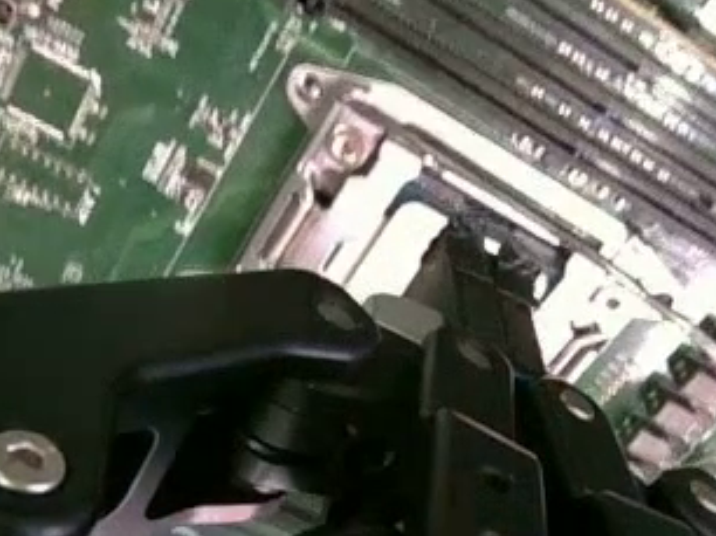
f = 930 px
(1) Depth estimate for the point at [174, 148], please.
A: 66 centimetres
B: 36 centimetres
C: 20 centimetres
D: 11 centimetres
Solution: C
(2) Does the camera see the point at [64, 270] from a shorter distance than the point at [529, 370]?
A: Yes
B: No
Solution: B
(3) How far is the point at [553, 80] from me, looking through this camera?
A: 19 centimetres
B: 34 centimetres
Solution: A
